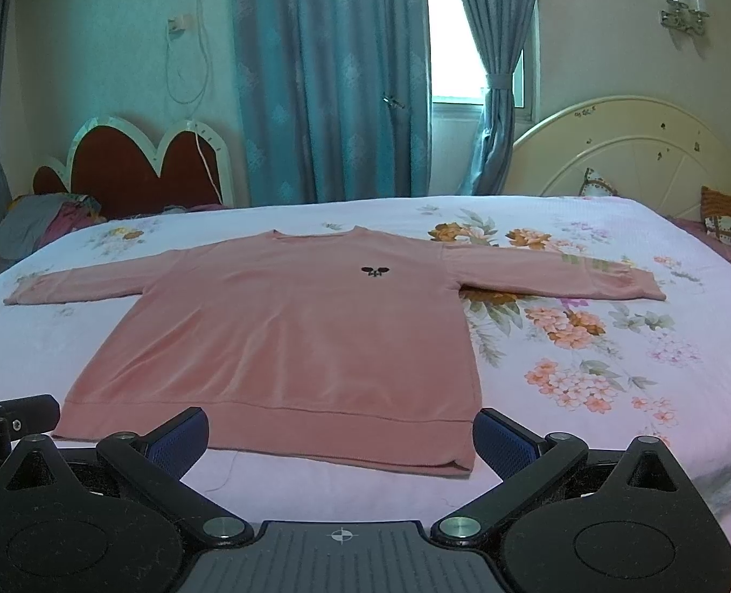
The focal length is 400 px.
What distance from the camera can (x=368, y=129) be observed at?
66.98 inches

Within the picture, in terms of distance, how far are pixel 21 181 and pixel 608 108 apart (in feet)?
10.965

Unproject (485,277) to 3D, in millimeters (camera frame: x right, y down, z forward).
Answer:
(201, -32, 653)

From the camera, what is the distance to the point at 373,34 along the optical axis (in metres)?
1.463

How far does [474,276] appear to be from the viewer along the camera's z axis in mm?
651

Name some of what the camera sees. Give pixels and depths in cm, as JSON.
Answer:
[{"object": "pink long-sleeved sweater", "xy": [289, 341], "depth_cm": 47.5}, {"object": "cream headboard", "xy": [633, 158], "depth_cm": 162.0}]

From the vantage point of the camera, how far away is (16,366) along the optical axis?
38.8 cm

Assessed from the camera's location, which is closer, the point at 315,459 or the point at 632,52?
the point at 315,459

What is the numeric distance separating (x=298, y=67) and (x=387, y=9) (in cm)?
47.5

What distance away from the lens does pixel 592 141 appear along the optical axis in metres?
1.627

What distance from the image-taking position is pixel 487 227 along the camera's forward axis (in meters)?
0.862

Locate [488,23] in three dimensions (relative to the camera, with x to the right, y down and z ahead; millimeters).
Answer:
(551, -1191, 1396)

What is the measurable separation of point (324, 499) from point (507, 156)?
5.706 feet

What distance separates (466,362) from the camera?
0.443 meters

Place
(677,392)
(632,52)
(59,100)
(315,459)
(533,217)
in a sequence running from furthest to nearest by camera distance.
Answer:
(59,100)
(632,52)
(533,217)
(677,392)
(315,459)

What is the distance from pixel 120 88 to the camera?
1659mm

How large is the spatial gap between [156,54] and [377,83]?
1163mm

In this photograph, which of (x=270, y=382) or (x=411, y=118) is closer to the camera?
(x=270, y=382)
